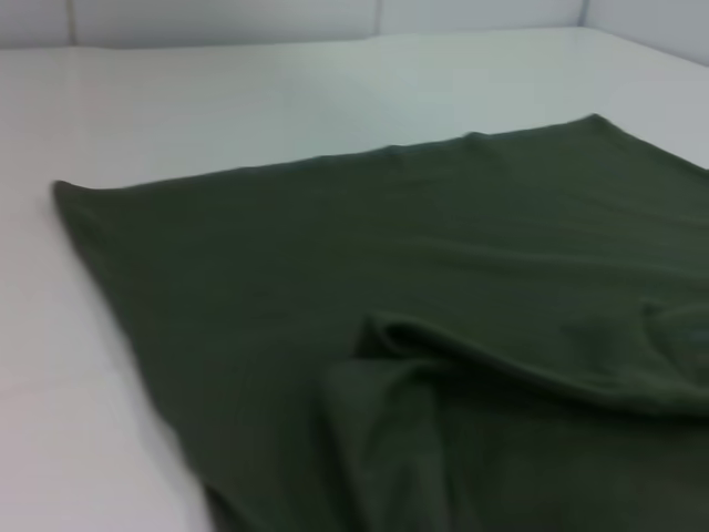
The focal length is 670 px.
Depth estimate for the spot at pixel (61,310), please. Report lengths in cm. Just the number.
35.7
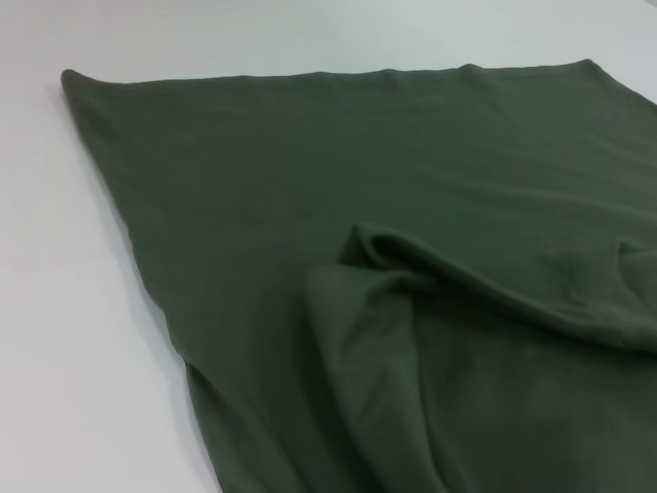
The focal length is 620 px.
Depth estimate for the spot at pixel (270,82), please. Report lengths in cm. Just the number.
50.3
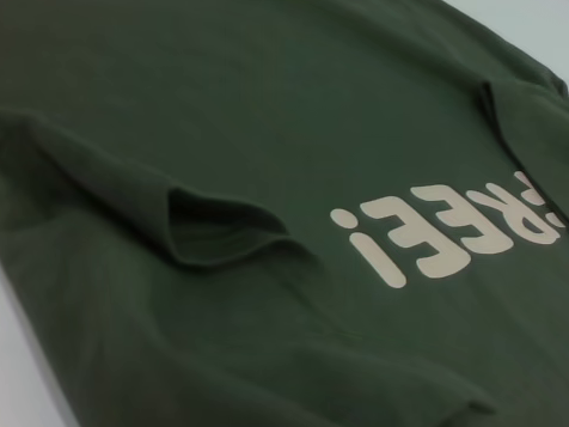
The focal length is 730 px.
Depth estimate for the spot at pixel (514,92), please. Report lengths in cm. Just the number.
47.8
